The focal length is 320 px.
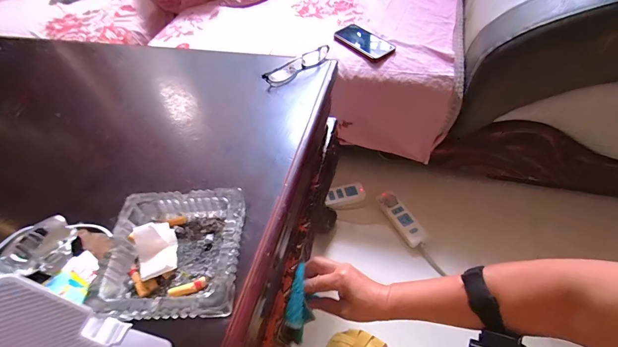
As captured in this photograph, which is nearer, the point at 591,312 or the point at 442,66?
the point at 591,312

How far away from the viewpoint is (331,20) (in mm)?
951

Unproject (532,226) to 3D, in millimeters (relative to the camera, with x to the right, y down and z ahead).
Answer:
(731, 173, 1047)

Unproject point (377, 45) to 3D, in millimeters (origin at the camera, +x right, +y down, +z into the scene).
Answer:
(178, -331, 829)

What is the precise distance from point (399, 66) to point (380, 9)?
10.77 inches

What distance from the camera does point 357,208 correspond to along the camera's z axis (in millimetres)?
930

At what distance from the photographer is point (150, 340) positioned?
0.265m

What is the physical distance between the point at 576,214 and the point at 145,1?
166.5 centimetres

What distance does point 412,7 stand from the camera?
0.967 m

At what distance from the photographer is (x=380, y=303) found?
0.410m

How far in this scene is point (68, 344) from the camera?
0.725 feet

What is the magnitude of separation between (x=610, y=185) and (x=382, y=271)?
27.60 inches

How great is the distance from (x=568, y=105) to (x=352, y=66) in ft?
1.659

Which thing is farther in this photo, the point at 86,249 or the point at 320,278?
the point at 320,278

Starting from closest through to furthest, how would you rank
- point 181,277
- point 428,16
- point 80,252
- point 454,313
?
point 181,277, point 80,252, point 454,313, point 428,16

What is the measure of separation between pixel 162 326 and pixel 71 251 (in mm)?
138

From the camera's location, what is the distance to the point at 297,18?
3.195ft

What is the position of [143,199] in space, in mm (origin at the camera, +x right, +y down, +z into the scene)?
(-170, 27, 328)

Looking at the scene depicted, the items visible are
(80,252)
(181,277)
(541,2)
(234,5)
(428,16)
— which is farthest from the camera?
(234,5)

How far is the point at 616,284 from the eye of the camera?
0.286 metres

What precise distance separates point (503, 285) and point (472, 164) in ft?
2.194

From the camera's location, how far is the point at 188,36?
3.275ft

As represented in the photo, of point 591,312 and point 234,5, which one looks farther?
point 234,5
